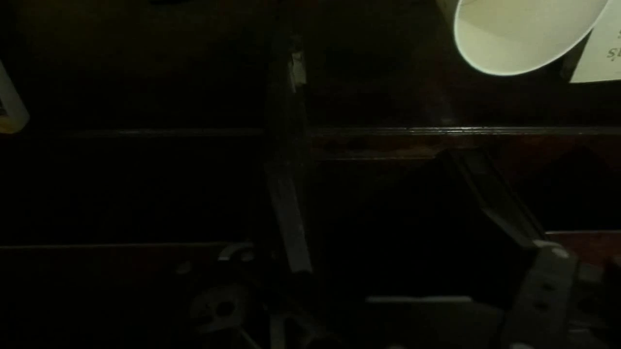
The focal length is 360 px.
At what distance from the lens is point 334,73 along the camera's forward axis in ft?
1.110

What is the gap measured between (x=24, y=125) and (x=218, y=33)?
222 mm

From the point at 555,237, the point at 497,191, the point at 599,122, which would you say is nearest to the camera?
the point at 555,237

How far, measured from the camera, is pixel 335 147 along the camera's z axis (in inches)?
15.34

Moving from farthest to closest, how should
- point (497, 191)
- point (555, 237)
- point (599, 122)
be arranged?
point (599, 122)
point (497, 191)
point (555, 237)

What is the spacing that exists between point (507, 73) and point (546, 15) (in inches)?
2.02

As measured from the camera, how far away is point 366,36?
316mm

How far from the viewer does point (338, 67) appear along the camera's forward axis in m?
0.334

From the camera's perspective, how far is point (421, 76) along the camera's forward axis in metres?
0.344

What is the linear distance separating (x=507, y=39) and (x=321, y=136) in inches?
7.40

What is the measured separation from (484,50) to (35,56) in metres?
0.370

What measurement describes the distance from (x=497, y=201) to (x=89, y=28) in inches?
15.64

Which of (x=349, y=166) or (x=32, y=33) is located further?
(x=349, y=166)

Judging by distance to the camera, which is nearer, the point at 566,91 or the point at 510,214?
the point at 510,214

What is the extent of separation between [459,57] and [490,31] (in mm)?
82

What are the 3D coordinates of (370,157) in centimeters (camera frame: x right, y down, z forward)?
(6.5, -2.2, 40.0)

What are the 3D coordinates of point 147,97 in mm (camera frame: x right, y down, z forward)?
(-161, -77, 345)

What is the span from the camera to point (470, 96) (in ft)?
1.181

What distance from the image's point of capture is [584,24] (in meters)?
0.213

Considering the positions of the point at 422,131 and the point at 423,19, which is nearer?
the point at 423,19

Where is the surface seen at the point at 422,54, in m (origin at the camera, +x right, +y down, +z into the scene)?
(0.102, -0.114, 0.330)

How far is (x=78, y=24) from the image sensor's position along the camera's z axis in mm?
301

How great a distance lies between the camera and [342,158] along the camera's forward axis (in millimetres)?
399
